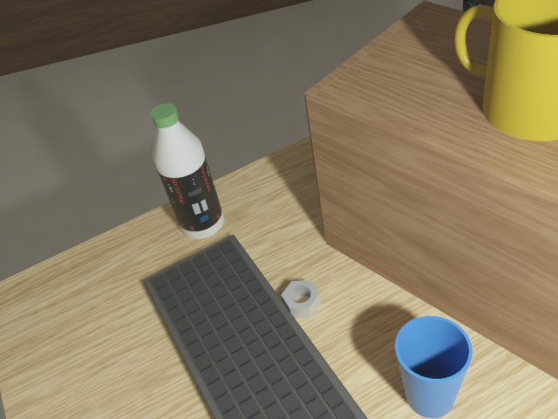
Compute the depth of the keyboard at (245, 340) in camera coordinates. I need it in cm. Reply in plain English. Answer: That's 66.5 cm.
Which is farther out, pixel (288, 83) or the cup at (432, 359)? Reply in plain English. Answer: Pixel (288, 83) is farther.
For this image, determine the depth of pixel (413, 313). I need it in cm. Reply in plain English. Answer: Close to 67.7 cm.
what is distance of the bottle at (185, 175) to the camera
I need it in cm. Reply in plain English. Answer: I'd say 72.4 cm.
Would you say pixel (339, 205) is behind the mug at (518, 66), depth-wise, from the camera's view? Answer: Yes
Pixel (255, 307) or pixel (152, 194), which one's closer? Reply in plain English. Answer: The nearer one is pixel (255, 307).
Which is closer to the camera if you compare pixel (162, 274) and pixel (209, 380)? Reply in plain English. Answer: Pixel (209, 380) sits closer.
